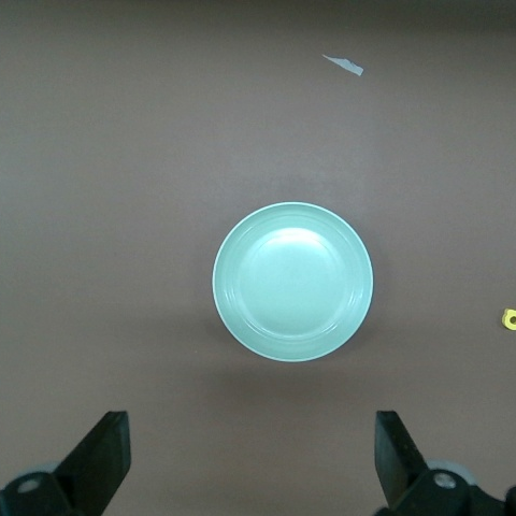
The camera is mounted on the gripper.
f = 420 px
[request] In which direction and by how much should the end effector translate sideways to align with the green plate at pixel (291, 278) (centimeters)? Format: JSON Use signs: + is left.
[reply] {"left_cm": -2.5}
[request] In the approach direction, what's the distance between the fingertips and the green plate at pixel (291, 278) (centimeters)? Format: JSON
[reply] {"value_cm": 37.2}
